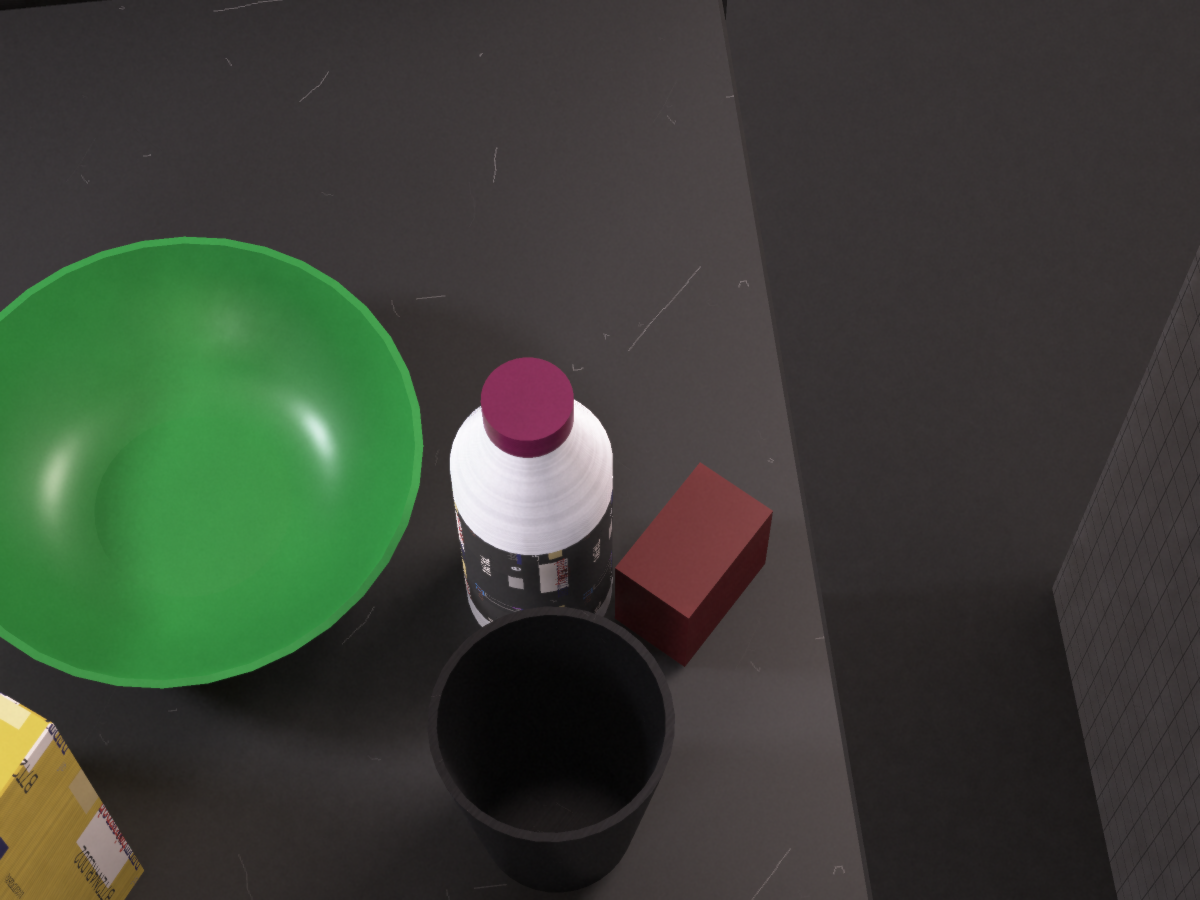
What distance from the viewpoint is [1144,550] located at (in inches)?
62.42

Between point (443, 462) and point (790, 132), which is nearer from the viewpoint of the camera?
point (443, 462)

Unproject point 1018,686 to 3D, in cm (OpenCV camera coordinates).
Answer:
(30.8, 17.4, 182.8)

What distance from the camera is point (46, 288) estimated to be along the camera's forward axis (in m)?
0.940

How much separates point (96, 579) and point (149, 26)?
25.5 centimetres

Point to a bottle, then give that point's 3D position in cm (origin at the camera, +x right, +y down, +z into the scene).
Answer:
(533, 496), at (-2.2, 1.5, 81.9)

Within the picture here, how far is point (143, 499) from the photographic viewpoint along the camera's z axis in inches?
37.51

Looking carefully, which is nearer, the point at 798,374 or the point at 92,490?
the point at 92,490

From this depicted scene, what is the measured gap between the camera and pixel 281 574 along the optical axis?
0.938m

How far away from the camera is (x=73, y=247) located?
1005 mm

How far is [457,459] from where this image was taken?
83.6cm

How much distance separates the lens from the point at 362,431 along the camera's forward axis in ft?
3.105

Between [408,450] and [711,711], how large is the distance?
148 mm

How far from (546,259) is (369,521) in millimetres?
143

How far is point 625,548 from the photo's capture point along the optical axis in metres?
0.948

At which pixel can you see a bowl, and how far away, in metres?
(195, 461), 0.960 metres

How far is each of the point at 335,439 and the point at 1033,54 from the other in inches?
49.05

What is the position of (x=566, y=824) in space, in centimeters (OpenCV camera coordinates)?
(-1.2, 13.5, 89.7)

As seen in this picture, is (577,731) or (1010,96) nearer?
(577,731)
